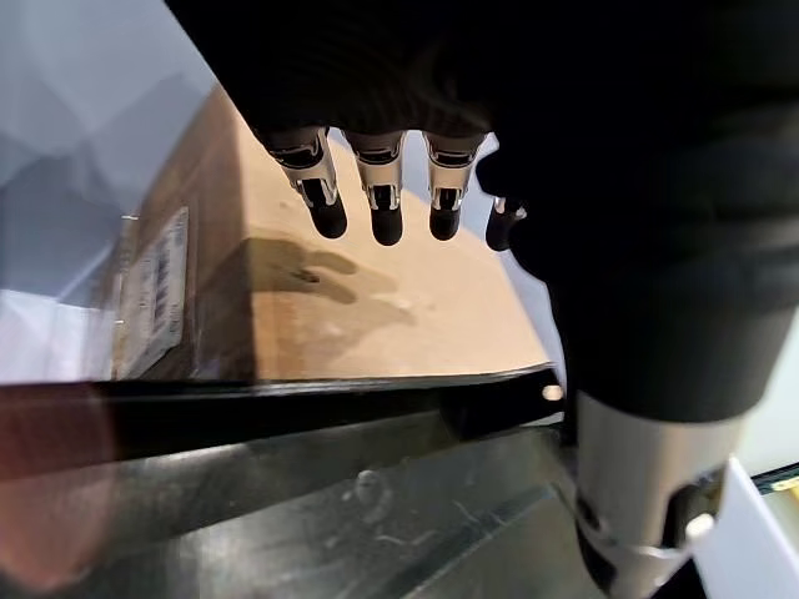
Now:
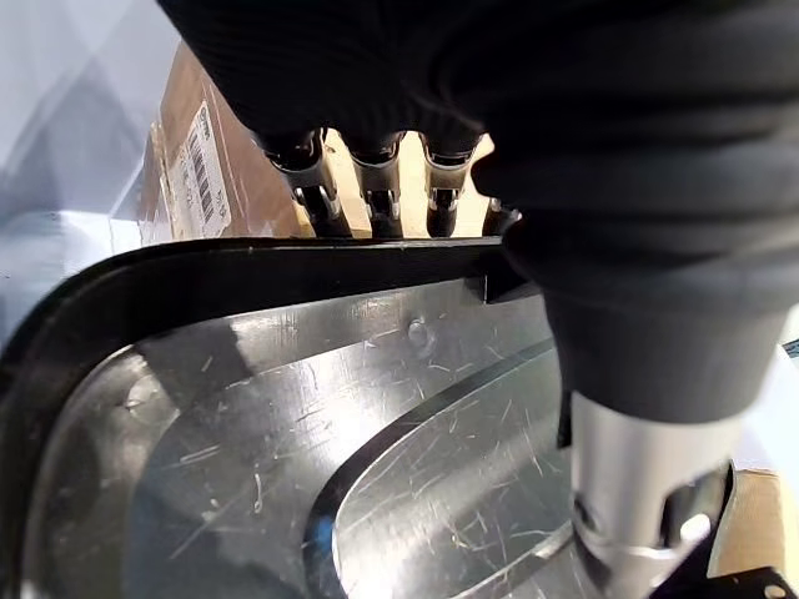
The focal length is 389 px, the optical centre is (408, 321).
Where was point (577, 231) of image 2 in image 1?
on the gripper
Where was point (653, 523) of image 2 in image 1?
on the gripper
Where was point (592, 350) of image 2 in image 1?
on the gripper
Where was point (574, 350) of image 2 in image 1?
on the gripper
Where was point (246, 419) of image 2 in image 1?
out of view
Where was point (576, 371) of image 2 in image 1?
on the gripper
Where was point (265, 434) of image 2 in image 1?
out of view
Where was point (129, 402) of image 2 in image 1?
out of view
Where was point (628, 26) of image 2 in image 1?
on the gripper
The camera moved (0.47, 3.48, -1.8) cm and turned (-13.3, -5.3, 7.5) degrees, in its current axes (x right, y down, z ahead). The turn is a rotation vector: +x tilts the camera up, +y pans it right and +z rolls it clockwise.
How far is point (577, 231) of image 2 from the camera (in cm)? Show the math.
Match in image 1: it moves with the camera, so can't triangulate
Depth ≈ 5.5 cm
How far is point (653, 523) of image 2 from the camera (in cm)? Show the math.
Match in image 1: it moves with the camera, so can't triangulate
Depth ≈ 7.1 cm
